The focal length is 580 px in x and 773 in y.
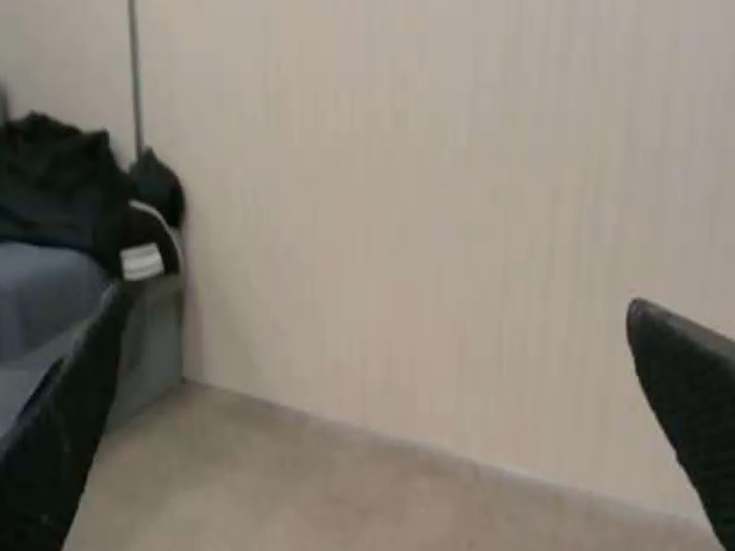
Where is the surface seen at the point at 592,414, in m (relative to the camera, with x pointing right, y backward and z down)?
(0.374, -0.981, 0.175)

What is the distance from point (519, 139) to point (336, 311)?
0.419m

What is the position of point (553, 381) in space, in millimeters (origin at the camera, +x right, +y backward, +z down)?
(314, -1001, 136)

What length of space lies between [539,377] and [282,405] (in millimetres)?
536

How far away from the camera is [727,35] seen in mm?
848

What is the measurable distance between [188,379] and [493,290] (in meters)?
0.728

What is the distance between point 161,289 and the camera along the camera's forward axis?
3.953ft

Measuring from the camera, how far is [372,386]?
114.7 centimetres

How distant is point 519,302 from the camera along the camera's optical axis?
1.008 m

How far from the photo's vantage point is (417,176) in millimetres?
1052

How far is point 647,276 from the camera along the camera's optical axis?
3.038 feet

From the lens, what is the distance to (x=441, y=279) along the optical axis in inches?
41.74

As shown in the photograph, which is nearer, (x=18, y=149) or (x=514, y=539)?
(x=514, y=539)

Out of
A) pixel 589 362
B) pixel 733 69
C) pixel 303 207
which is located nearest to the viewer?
pixel 733 69

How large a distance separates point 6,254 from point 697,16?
113.7cm

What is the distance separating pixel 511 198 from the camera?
0.992 meters

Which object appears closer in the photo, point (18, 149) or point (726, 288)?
point (726, 288)

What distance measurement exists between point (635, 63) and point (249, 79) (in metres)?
0.684

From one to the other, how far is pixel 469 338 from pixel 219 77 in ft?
2.065

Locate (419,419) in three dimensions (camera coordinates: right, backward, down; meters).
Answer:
(0.099, -1.113, 0.207)

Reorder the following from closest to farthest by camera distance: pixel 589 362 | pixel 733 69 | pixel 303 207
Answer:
1. pixel 733 69
2. pixel 589 362
3. pixel 303 207

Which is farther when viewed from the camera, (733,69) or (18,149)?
(18,149)

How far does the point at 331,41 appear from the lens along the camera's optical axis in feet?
3.548
